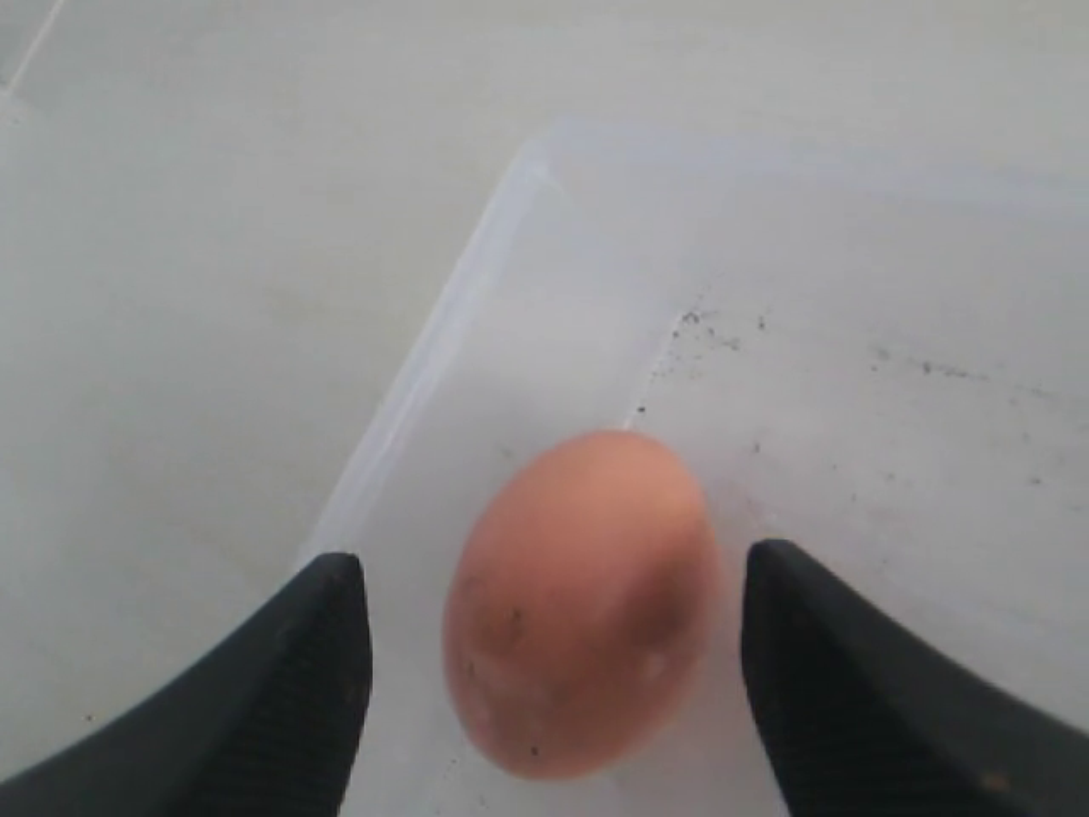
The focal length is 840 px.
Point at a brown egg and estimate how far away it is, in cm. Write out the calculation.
Position in the image: (584, 599)
Edges: (525, 775), (639, 434)
Size in pixels = sqrt((639 - 525)**2 + (775 - 434)**2) = 360 px
Actual size ~ 5.6 cm
Depth = focal length * actual size / size in pixels = 840 * 5.6 / 360 = 13.1 cm
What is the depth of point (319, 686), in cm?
9.7
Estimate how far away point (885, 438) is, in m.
0.156
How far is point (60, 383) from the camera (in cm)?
33.1
